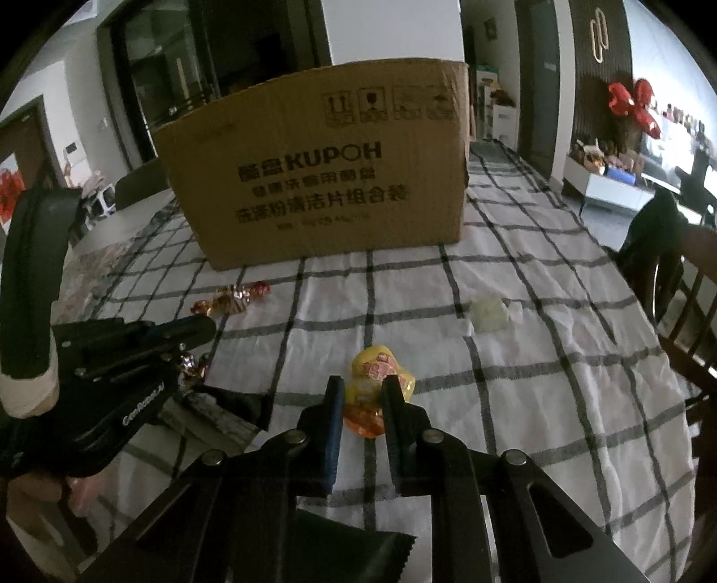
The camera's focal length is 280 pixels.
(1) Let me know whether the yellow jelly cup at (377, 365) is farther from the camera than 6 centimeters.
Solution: Yes.
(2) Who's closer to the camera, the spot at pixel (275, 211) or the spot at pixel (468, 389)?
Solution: The spot at pixel (468, 389) is nearer.
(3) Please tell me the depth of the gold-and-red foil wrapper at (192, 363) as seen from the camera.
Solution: The depth is 15.6 centimeters.
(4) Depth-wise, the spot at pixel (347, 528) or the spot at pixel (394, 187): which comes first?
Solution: The spot at pixel (347, 528) is closer.
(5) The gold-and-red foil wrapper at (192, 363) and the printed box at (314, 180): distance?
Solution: roughly 15.0 centimeters
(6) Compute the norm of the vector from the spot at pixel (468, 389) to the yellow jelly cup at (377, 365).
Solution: 5.4 centimeters
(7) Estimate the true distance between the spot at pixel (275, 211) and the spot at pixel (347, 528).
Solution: roughly 20.8 centimeters
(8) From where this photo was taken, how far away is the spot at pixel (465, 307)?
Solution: About 17.6 centimeters.
